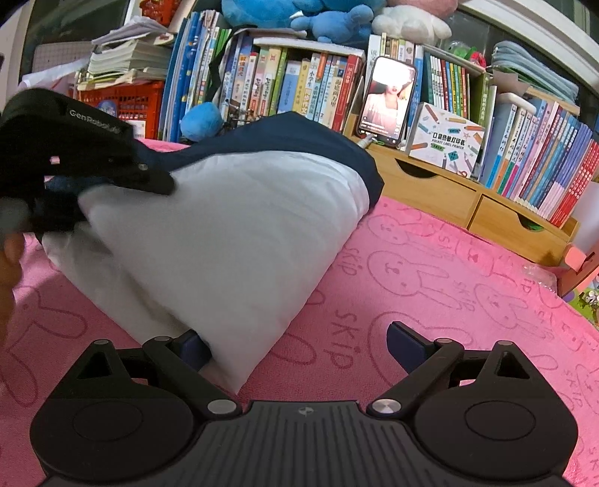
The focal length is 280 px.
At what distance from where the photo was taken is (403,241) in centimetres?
32.5

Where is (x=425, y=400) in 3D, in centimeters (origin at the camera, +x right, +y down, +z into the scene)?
(3.1, 3.6, 6.1)

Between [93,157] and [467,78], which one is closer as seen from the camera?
[93,157]

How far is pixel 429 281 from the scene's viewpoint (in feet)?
0.87

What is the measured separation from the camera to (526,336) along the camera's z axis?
0.719ft

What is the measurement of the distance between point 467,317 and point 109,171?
0.990 feet

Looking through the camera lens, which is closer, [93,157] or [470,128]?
[93,157]

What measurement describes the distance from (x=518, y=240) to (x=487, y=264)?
0.14m

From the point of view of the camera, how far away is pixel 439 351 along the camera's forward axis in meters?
0.08

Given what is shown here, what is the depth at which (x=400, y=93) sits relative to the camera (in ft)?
1.30

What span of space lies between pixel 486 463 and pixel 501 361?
0.05m

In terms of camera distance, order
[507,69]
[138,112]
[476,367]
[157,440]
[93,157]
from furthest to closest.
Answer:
1. [138,112]
2. [507,69]
3. [93,157]
4. [476,367]
5. [157,440]

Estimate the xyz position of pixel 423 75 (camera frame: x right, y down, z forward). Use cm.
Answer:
(20.8, -32.6, 38.7)

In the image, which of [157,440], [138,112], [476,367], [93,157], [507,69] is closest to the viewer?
[157,440]

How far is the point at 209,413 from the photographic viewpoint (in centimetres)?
5.4

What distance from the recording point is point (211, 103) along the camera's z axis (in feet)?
1.39

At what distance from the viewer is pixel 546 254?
0.38 meters

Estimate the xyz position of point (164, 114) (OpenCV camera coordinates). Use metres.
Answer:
(-0.276, -0.284, 0.447)

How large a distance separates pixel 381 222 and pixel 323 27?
35.8 centimetres

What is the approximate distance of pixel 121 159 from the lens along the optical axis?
0.408 feet

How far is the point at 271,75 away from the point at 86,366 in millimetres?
510

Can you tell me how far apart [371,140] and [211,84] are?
0.31 m

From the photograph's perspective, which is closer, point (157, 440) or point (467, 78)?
point (157, 440)
